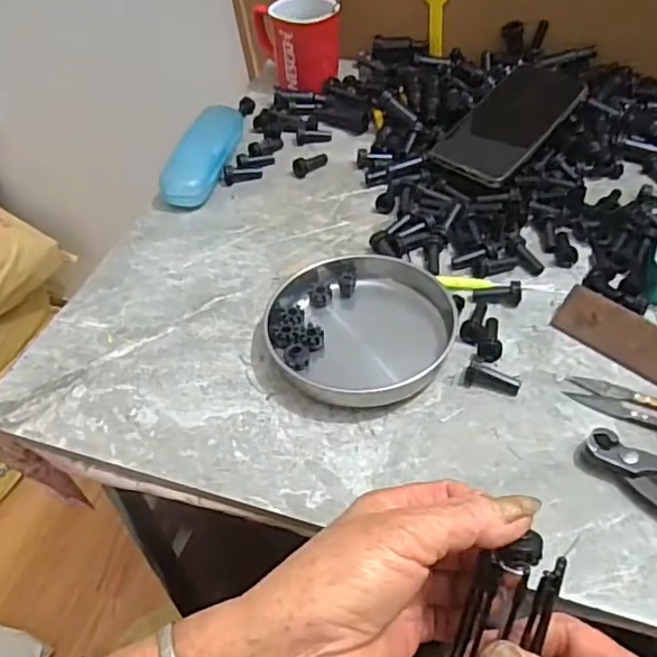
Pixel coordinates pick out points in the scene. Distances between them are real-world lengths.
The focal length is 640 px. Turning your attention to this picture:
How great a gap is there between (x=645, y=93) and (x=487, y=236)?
1.068 ft

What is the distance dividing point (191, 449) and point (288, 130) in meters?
0.40

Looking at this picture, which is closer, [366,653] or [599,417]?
[366,653]

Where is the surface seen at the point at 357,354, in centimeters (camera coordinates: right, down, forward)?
(2.3, 2.1, 50.1)

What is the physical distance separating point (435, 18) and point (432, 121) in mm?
185

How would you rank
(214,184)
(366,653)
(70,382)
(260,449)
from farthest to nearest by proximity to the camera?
(214,184) > (70,382) > (260,449) > (366,653)

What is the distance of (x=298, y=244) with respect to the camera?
0.58 meters

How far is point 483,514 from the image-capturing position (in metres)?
0.26

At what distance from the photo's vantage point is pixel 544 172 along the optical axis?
2.027 ft

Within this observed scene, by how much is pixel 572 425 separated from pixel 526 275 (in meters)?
0.15

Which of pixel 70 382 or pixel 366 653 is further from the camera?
pixel 70 382

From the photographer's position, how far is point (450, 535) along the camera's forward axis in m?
0.26

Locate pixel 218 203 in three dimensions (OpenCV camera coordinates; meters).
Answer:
(-0.109, -0.123, 0.627)

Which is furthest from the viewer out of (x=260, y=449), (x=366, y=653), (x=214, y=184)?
(x=214, y=184)

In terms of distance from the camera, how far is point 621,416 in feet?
1.44

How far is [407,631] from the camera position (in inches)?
11.00

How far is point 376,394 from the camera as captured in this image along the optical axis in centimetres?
45.2

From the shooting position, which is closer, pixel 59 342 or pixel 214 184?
pixel 59 342

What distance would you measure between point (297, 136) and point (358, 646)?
56.0 centimetres

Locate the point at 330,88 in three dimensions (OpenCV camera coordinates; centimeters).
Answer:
(0.2, -27.9, 73.9)

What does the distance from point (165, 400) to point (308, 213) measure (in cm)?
24.1

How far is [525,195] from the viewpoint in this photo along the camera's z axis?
57.5 cm

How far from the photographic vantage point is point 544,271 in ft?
1.77
